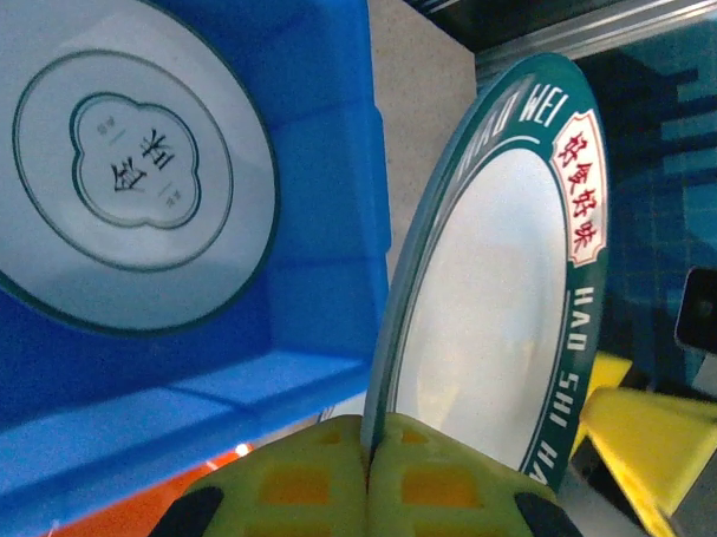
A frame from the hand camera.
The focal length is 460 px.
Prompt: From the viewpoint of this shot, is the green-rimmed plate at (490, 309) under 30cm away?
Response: yes

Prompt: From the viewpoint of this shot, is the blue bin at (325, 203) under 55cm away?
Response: yes

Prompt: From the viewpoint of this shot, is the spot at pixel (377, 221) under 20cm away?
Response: no

